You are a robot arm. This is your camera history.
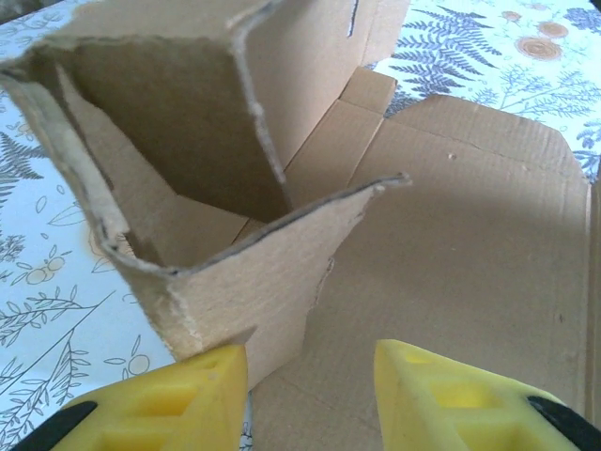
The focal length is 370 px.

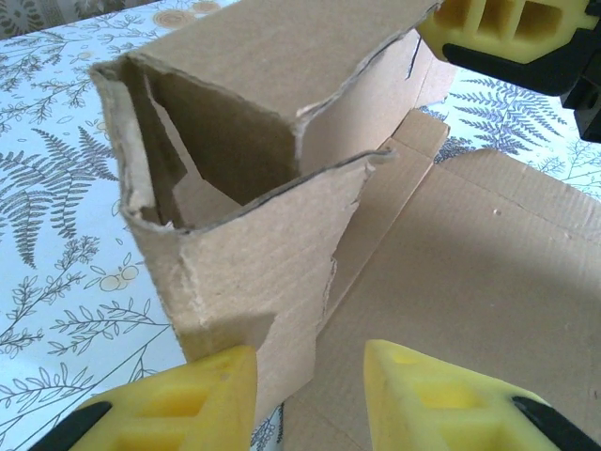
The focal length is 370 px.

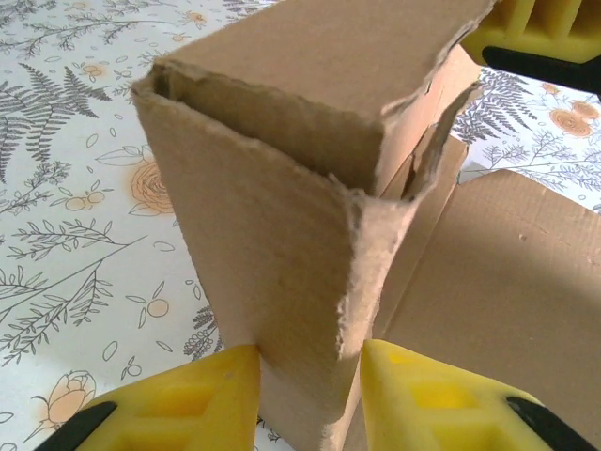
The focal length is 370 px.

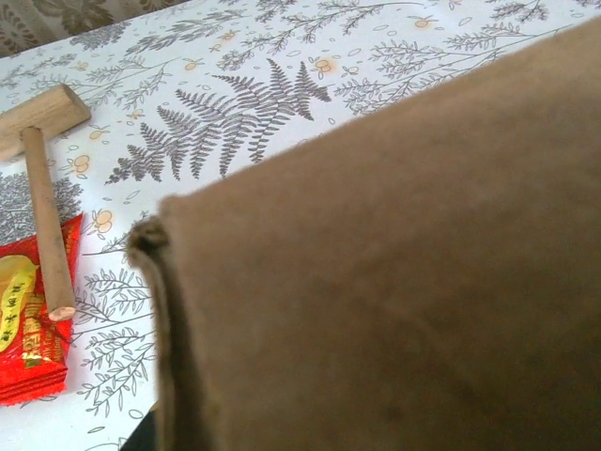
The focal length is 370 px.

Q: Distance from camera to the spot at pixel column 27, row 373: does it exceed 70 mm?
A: Yep.
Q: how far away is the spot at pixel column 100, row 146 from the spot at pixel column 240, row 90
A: Around 108 mm, point to point.
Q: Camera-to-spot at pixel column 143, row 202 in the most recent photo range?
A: Estimated at 225 mm.
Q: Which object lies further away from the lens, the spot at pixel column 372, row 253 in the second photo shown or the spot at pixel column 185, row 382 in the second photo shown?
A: It's the spot at pixel column 372, row 253 in the second photo shown.
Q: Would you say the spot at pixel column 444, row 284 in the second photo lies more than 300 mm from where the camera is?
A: Nope.
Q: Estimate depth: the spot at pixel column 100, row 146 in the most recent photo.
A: 259 mm, roughly.
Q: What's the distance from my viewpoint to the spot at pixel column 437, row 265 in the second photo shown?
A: 214 mm.
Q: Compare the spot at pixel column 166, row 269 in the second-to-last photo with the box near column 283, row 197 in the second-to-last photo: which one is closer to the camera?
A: The box near column 283, row 197 in the second-to-last photo, it seems.
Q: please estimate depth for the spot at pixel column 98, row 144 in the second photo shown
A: The camera is 241 mm from the spot at pixel column 98, row 144 in the second photo shown.
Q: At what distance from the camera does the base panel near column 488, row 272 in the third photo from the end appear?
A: 215 mm from the camera.
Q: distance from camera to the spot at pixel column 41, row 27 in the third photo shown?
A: Depth: 280 mm.
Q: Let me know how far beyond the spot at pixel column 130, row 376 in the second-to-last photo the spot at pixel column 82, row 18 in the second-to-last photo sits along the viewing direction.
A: 147 mm more distance.
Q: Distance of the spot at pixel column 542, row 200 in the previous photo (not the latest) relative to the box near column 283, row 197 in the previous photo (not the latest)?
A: My estimate is 274 mm.
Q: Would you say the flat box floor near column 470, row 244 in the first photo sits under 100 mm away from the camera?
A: Nope.
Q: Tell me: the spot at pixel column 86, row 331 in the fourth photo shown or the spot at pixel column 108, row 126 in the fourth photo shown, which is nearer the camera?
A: the spot at pixel column 86, row 331 in the fourth photo shown
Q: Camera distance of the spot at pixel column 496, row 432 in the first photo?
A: 59 mm, roughly.
